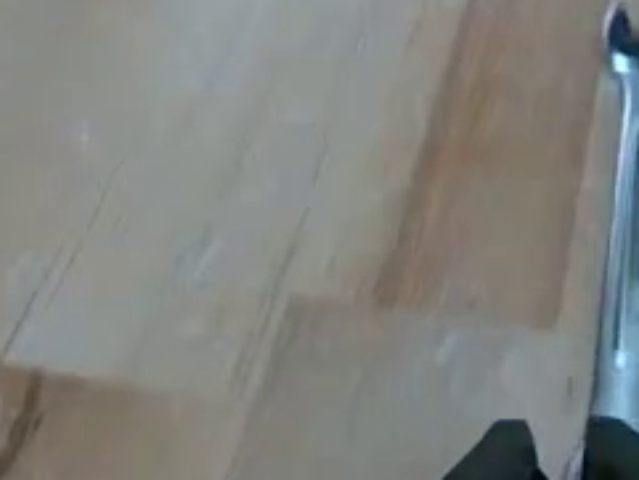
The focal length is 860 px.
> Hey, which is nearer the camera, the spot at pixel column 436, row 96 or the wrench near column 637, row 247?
Going with the wrench near column 637, row 247.
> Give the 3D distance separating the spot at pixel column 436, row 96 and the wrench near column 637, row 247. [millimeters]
About 50 millimeters apart.
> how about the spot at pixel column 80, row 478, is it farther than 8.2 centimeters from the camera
yes
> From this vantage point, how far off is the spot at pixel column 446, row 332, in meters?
Around 0.134 meters.
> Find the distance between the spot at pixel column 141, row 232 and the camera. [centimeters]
Approximately 15.8 centimeters.
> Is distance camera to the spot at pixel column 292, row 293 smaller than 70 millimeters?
no
